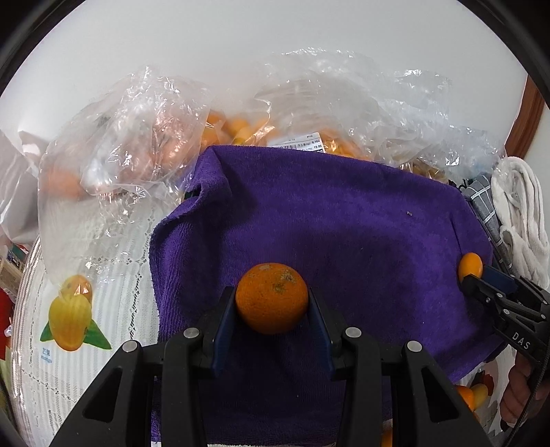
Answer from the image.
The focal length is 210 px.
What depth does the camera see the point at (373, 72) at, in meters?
0.169
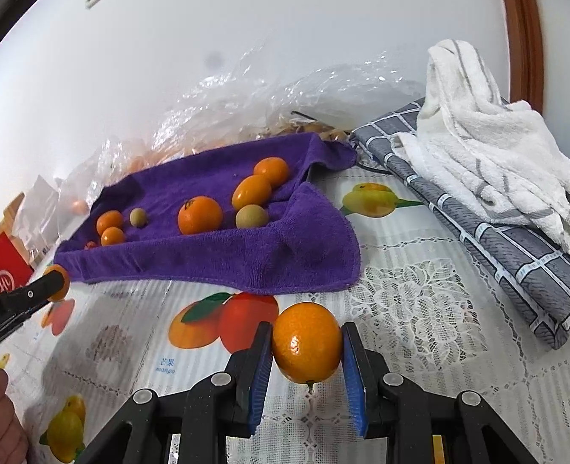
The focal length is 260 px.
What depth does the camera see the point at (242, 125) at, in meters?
0.361
